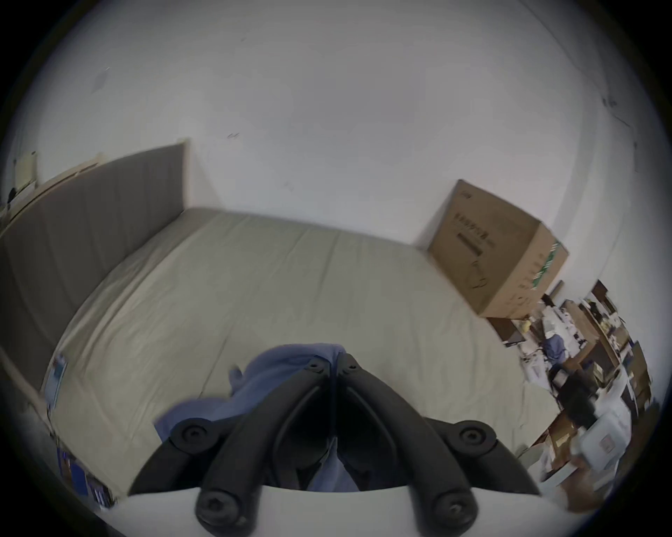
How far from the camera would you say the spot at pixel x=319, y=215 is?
Approximately 103.8 centimeters.

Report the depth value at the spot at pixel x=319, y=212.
I'd estimate 102.8 centimeters.

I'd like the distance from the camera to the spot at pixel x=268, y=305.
It's 51.1 centimeters away.

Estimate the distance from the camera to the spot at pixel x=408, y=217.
108.9 centimeters from the camera.

